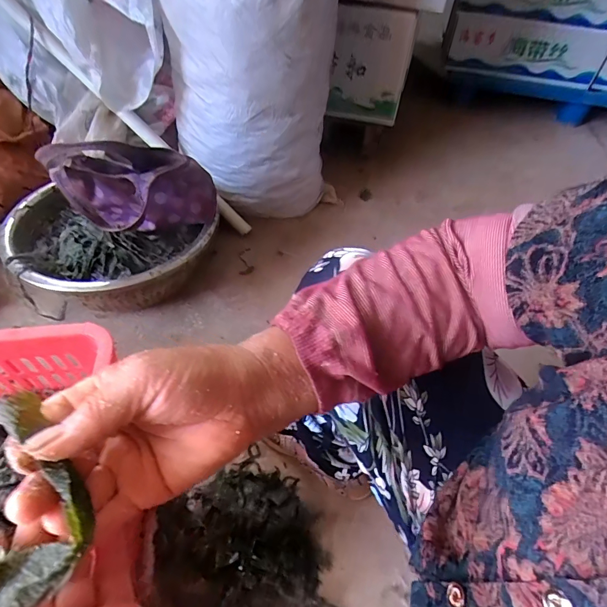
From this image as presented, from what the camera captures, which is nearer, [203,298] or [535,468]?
[535,468]

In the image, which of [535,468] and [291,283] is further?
[291,283]

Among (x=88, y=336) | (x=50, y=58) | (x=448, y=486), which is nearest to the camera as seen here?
(x=448, y=486)

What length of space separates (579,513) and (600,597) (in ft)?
0.11

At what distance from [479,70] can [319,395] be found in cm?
164.1

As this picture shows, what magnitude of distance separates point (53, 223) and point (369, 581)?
94.7cm

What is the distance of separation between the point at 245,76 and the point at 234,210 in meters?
0.33

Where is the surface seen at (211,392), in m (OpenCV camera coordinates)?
(-0.046, 0.045, 0.198)

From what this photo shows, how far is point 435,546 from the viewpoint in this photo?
0.949 ft

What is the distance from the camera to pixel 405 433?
1.105 feet

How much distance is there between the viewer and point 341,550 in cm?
57.0

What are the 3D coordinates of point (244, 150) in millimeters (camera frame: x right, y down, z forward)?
(-139, -359, 920)

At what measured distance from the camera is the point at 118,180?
0.71 m

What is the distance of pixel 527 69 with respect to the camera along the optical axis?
137.4cm

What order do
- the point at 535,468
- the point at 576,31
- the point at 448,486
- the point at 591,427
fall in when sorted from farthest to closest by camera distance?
the point at 576,31 > the point at 448,486 > the point at 535,468 > the point at 591,427

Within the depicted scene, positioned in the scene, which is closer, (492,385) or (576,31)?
(492,385)

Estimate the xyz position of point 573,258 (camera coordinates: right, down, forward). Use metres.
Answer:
(0.142, -0.024, 0.206)

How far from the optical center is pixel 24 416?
0.584 feet

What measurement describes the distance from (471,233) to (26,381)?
21.21 inches

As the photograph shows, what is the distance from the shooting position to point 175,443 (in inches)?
7.98

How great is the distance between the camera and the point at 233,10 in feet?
2.33

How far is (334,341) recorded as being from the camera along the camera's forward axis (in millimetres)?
232

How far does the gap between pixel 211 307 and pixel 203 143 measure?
1.268 ft
